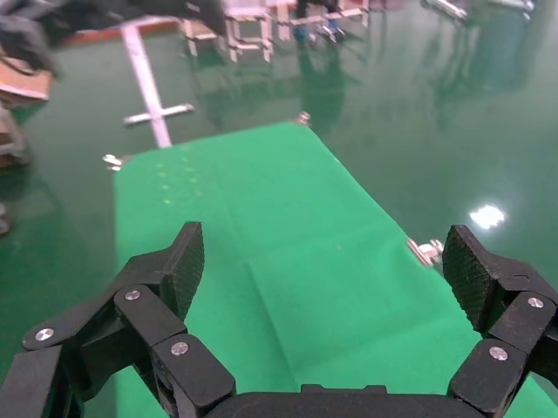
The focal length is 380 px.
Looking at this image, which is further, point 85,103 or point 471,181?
point 85,103

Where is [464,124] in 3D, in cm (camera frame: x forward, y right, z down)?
(219.1, 110.1, -50.5)

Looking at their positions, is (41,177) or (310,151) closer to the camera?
(310,151)

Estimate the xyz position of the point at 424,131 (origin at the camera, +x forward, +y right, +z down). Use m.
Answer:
(2.205, 0.861, -0.457)

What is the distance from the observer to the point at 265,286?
73.2 cm

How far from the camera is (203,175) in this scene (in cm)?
105.1

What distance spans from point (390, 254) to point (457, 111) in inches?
76.47

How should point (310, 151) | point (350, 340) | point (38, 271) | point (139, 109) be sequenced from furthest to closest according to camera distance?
1. point (139, 109)
2. point (38, 271)
3. point (310, 151)
4. point (350, 340)

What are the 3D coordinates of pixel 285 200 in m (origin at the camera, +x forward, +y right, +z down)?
(0.918, 0.017, -0.020)

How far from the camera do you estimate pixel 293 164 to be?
102.5 centimetres

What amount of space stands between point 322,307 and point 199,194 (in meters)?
0.47

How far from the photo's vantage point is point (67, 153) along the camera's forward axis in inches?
99.19

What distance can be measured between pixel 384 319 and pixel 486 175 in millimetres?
1518

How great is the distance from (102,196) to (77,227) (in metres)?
0.24

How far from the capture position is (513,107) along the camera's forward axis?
2233mm

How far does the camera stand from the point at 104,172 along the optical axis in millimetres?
2299

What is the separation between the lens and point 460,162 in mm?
1949

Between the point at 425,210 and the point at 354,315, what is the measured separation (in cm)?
122.9

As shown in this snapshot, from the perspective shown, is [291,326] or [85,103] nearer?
[291,326]

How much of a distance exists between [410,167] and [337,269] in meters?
1.43

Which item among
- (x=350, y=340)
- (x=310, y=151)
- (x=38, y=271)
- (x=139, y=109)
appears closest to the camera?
(x=350, y=340)

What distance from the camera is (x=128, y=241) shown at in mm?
894

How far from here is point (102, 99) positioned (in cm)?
310.4
